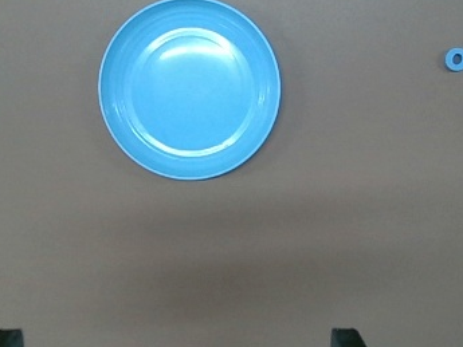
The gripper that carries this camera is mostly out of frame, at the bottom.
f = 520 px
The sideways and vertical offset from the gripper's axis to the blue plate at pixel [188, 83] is 0.017 m to the left and 0.092 m up.
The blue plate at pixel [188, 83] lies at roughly 0.577 m from the camera.
